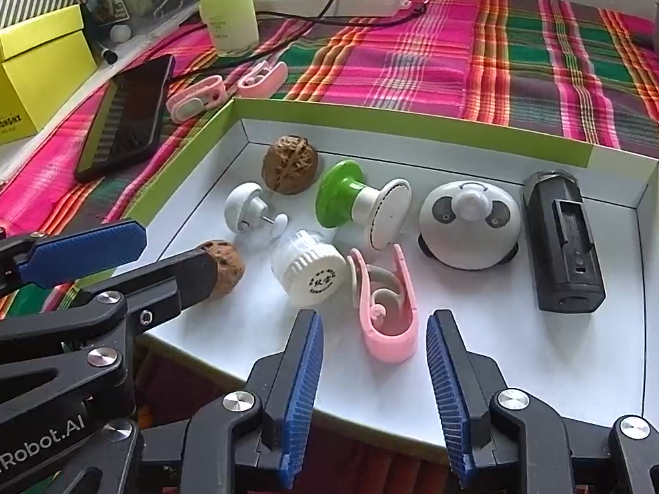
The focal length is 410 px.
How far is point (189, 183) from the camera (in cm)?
20.8
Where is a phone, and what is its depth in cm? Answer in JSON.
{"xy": [127, 126], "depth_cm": 27.8}
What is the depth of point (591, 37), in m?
0.332
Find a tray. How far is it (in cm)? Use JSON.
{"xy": [608, 363], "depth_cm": 13.7}
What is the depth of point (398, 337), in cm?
13.9
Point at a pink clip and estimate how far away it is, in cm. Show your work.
Pixel: (386, 309)
Endpoints: (358, 309), (414, 297)
Apparent size = √((414 − 358)² + (309 − 297)²) = 57 px
Actual size ≈ 2.1 cm
Depth = focal length × actual size / apparent size = 410 × 2.1 / 57 = 15.1 cm
